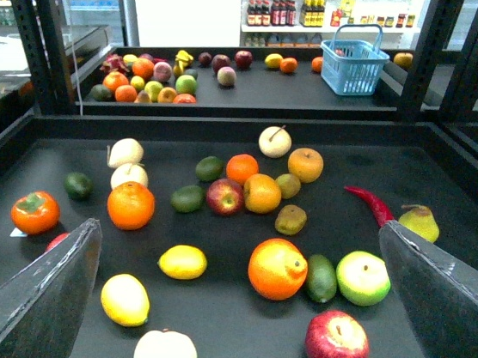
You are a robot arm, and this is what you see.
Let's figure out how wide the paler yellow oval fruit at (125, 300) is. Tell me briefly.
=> 74 mm wide.
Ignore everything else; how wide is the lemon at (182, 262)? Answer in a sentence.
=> I'd put it at 59 mm.
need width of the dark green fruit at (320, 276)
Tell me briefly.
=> Probably around 46 mm.
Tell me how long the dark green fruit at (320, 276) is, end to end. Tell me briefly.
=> Maybe 77 mm.
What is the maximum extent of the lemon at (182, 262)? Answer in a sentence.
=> It's about 88 mm long.
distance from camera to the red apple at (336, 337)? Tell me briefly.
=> 433 mm or so.
